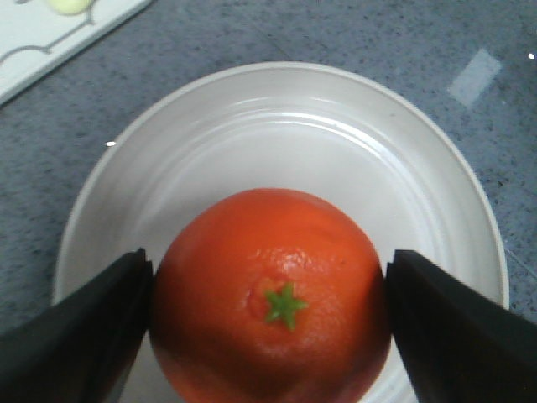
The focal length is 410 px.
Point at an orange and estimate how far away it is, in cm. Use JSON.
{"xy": [269, 312], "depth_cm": 9.2}
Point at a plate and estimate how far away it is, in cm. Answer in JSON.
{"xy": [320, 130], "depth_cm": 22.2}
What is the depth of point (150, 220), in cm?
19.8
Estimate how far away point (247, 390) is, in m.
0.092
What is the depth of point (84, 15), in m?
0.210
